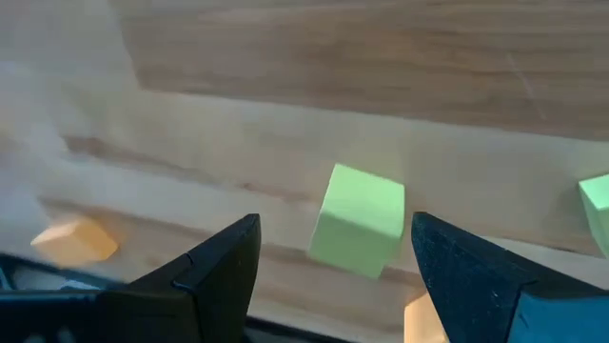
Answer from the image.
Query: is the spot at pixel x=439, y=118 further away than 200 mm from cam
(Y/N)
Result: N
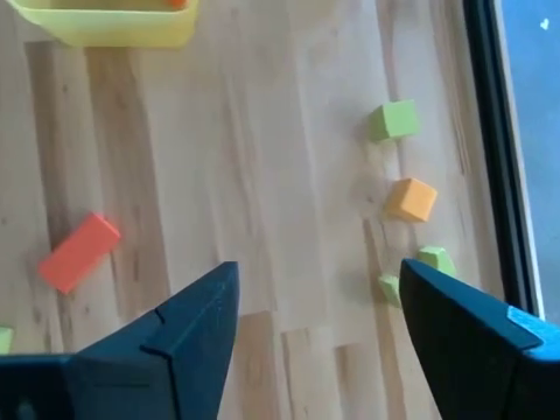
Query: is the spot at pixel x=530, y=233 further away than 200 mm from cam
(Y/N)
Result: Y
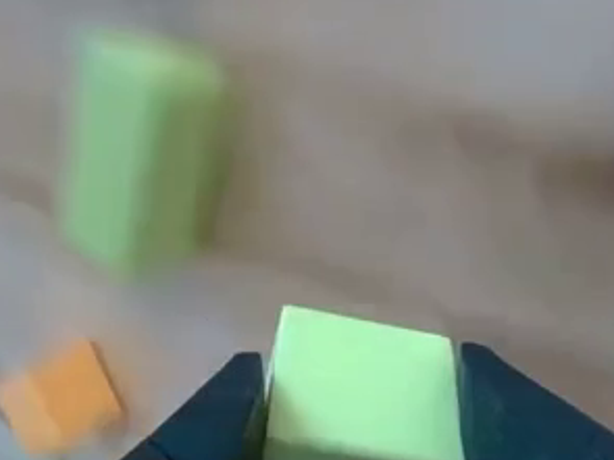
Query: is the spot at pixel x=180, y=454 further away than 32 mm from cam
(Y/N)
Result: Y
